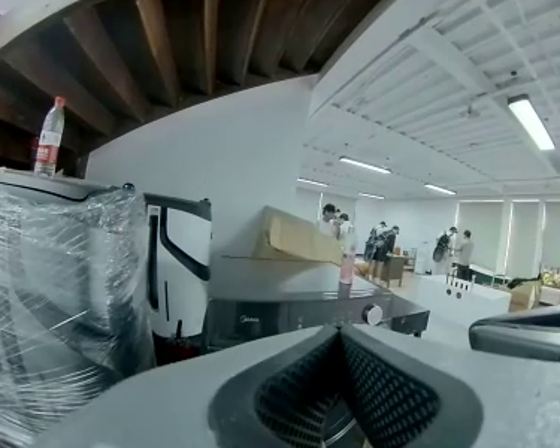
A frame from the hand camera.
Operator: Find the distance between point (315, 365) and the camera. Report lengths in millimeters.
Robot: It's 89 mm away.
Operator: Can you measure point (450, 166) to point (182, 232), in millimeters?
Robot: It comes to 4720 mm.
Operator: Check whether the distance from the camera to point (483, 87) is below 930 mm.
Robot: No
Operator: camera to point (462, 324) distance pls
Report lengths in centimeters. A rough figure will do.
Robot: Roughly 258 cm from the viewpoint.
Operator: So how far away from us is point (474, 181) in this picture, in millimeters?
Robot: Point (474, 181) sits about 3965 mm away.
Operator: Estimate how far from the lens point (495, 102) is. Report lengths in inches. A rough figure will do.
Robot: Roughly 51 in.
